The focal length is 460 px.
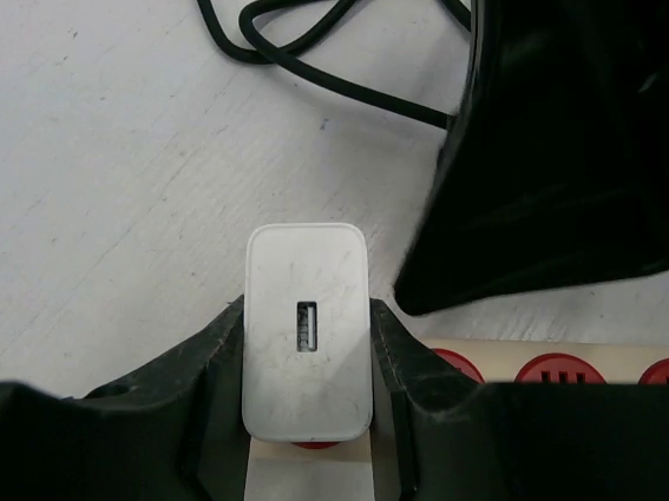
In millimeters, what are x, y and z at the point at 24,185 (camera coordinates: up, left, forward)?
(32, 154, 226)

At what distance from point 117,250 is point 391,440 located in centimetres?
17.9

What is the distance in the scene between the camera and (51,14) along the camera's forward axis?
255 mm

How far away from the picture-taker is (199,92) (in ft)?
0.79

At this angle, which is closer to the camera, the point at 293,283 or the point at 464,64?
the point at 293,283

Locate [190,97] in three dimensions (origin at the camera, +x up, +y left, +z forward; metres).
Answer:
(0.079, 0.074, 0.239)

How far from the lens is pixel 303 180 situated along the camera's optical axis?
22.5cm

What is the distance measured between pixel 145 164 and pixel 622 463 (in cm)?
23.5

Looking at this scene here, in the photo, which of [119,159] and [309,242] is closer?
[309,242]

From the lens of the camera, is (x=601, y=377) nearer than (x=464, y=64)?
Yes

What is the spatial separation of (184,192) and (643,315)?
0.716ft

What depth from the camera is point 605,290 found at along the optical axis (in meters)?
0.21

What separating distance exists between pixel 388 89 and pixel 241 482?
0.20 metres

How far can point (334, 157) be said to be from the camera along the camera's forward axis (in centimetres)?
22.8

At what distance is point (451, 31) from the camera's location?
0.25 m

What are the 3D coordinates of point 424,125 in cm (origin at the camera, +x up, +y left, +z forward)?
(6.2, -4.5, 23.2)

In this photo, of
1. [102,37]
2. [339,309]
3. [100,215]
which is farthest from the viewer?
[102,37]

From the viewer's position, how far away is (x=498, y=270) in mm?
139

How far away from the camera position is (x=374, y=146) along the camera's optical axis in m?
0.23

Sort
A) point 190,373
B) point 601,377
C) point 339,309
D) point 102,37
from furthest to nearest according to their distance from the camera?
point 102,37
point 601,377
point 339,309
point 190,373

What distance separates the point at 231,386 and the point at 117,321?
131 mm

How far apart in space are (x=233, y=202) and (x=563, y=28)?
6.35 inches

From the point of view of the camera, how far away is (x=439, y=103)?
0.24 m
